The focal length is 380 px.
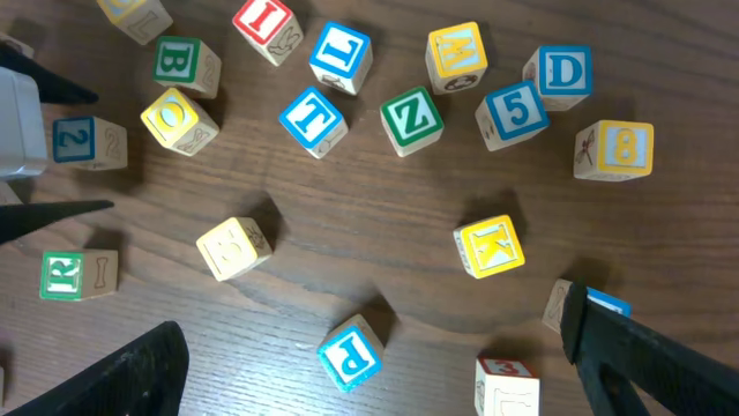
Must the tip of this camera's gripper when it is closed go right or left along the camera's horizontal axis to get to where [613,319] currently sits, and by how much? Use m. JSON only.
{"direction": "right", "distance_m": 0.053}

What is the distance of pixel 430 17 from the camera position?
260 mm

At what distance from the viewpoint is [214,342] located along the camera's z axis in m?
0.256

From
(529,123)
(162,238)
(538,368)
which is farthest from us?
(162,238)

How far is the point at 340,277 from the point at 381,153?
0.089 metres

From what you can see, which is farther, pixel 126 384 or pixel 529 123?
pixel 529 123

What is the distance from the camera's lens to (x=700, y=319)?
9.22 inches

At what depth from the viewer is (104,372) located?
6.9 centimetres

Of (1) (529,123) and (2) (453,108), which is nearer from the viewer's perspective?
(1) (529,123)

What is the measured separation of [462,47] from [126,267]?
27.0cm

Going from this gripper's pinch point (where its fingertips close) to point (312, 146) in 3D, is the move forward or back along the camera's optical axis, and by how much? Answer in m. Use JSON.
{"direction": "forward", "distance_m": 0.134}

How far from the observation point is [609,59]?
0.249 metres

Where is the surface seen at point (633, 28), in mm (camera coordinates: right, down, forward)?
(180, -119, 249)

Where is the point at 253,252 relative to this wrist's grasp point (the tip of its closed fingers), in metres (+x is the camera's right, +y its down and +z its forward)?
(-0.068, -0.007, 0.132)

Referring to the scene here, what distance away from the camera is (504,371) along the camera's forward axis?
0.217 meters

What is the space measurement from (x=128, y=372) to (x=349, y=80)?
19.7 centimetres

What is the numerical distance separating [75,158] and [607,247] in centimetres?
34.9

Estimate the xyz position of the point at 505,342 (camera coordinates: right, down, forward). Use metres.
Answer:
(0.090, 0.088, 0.241)

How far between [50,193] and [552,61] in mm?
354

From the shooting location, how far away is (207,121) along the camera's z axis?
0.815 ft

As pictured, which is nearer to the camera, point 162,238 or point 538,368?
point 538,368

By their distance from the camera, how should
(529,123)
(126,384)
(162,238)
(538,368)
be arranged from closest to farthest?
(126,384) → (529,123) → (538,368) → (162,238)

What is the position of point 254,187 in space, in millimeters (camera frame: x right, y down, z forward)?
(-77, -13, 261)

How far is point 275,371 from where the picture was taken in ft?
0.824

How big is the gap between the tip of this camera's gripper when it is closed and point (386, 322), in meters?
0.159

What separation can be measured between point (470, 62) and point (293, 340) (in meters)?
0.210

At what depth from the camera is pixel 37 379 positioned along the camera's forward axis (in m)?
0.264
